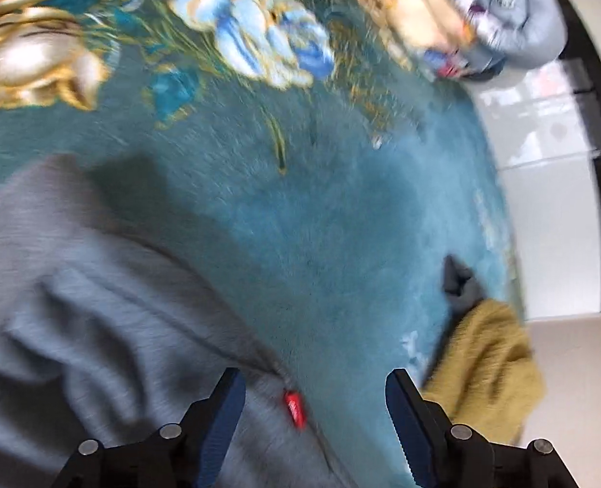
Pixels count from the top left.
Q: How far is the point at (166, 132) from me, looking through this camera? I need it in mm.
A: 160mm
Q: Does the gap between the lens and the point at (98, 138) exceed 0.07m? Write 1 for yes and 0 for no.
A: 1
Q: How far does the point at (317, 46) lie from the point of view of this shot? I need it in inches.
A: 11.7in
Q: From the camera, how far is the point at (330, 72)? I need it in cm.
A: 29.9cm
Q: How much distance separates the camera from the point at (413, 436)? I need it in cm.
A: 7.1cm
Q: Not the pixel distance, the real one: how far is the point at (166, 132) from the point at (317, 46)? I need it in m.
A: 0.239m
